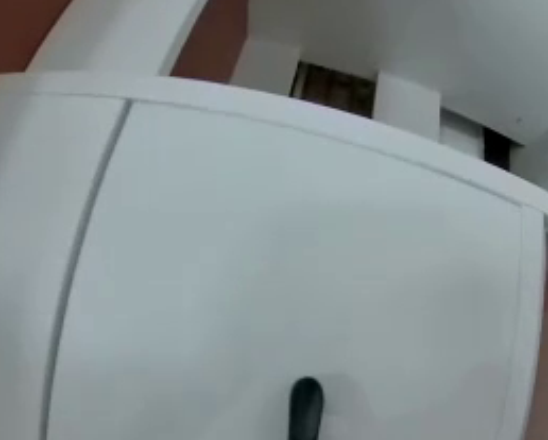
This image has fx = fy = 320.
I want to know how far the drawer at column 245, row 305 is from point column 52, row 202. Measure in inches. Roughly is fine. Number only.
3
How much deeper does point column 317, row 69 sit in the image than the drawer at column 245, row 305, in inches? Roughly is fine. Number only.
30
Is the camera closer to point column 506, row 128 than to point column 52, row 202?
nope
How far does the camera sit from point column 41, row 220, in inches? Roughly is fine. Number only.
4
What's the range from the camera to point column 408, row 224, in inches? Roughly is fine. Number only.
5
